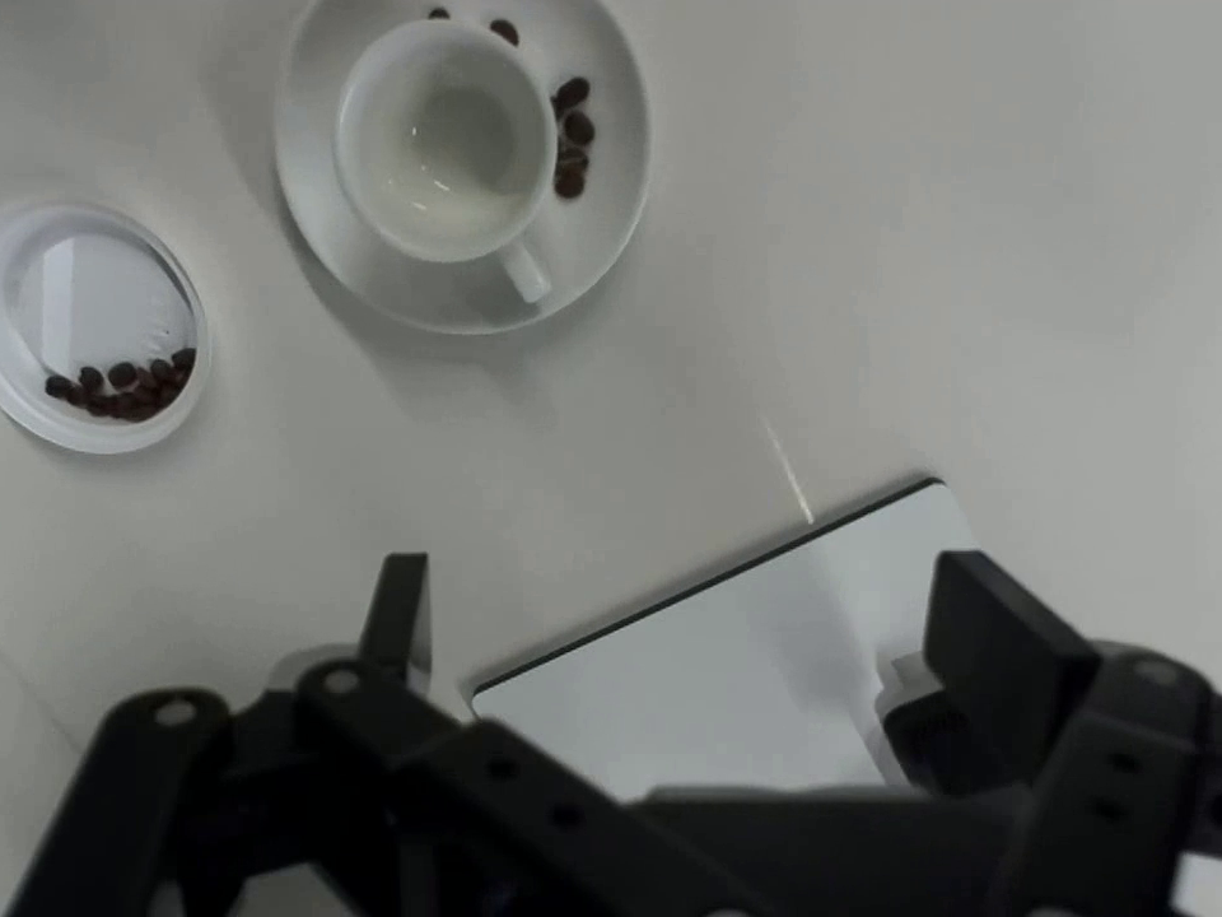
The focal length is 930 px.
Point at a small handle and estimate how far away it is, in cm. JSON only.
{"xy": [522, 265], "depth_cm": 30.7}
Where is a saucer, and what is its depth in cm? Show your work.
Position in the image: (443, 297)
Opposite edges: (278, 167), (649, 167)
Span in pixels = 649 − 278 = 371 px
Actual span ≈ 12.0 cm
Distance = focal length × actual span ÷ span in pixels = 930 × 12.0 ÷ 371 = 30.1 cm
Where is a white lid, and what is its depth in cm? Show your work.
Position in the image: (75, 297)
Opposite edges: (82, 205), (82, 451)
Span in pixels = 451 − 205 = 246 px
Actual span ≈ 8.9 cm
Distance = focal length × actual span ÷ span in pixels = 930 × 8.9 ÷ 246 = 33.6 cm
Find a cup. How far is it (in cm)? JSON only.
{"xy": [443, 138], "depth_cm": 29.6}
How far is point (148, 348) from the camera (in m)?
0.346
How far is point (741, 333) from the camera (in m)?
0.321
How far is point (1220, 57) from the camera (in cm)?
27.5
